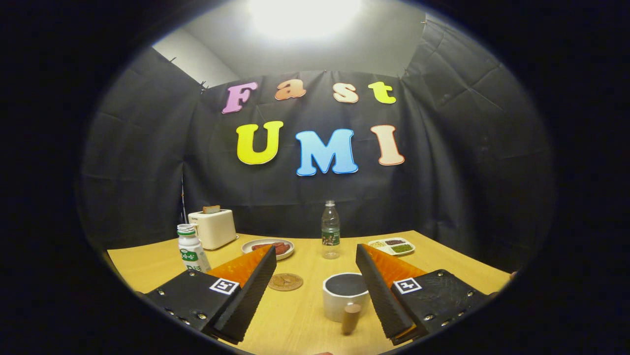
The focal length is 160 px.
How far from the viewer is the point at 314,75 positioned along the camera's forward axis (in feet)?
3.192

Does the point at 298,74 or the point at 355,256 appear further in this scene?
the point at 298,74

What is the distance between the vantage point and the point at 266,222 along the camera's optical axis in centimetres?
82.8

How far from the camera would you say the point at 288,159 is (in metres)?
0.878

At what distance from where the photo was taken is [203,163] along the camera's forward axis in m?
0.830

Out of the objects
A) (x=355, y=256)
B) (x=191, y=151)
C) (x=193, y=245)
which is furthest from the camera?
(x=191, y=151)

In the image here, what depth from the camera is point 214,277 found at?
6.5 centimetres

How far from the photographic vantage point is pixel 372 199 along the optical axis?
870mm

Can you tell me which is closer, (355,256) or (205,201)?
(355,256)

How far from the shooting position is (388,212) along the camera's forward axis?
86.7 centimetres

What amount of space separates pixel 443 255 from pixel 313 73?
1.460 metres

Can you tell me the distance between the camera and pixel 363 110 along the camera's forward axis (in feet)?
3.116

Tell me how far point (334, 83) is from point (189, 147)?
45.34 inches

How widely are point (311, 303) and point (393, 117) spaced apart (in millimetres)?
1201

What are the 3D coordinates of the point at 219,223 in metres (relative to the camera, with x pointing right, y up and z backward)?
(-0.399, -0.179, -0.537)

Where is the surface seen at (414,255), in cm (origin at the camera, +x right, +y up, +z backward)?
(30.0, -26.1, -40.4)

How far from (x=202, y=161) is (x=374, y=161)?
1075 mm

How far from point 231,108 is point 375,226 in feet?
4.240

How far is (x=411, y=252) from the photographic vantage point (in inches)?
16.77

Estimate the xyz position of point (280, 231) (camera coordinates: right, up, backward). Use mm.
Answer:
(-214, -300, -824)

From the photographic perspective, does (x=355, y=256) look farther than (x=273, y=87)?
No

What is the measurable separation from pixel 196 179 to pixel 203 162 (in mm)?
135

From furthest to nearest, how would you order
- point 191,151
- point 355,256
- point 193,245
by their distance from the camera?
point 191,151
point 355,256
point 193,245
